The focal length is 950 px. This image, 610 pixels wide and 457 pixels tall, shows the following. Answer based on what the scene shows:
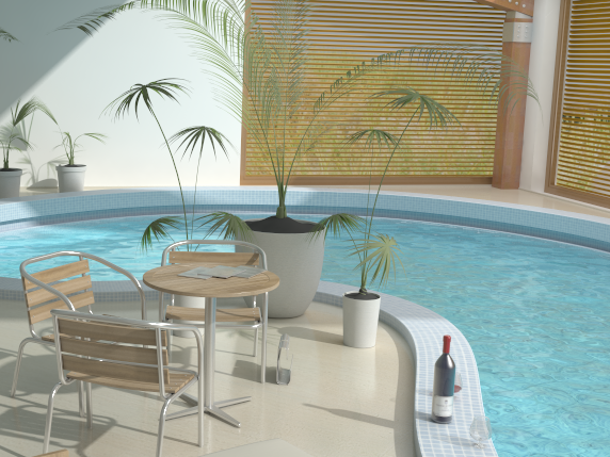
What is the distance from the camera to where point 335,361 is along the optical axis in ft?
19.3

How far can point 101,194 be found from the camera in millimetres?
11962

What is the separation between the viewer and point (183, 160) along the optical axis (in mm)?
13354

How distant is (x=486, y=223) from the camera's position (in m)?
12.5

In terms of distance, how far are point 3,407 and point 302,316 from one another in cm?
258

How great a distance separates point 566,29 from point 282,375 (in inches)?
393

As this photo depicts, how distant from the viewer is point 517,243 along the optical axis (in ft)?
38.0

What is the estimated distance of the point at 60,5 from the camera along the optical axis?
40.9 feet

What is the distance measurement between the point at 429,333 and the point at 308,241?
3.28 feet

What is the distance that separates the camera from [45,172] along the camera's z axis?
12784 mm

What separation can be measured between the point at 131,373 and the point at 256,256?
1737 millimetres

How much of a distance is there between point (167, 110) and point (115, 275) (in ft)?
15.3

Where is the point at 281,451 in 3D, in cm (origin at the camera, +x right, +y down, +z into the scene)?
(-9, 80, 341)

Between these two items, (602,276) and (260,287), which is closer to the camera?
(260,287)

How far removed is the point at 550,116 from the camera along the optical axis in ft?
46.8

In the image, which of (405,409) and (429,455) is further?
(405,409)

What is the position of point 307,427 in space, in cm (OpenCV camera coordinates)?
(1, 101, 479)

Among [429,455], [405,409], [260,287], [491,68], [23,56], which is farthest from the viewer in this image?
[491,68]

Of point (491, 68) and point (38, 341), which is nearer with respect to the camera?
point (38, 341)

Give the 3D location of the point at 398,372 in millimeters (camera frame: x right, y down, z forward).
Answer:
(555, 863, 5737)

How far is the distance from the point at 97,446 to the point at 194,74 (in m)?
9.36

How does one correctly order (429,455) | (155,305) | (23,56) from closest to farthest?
(429,455) < (155,305) < (23,56)

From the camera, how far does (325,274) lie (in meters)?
9.46
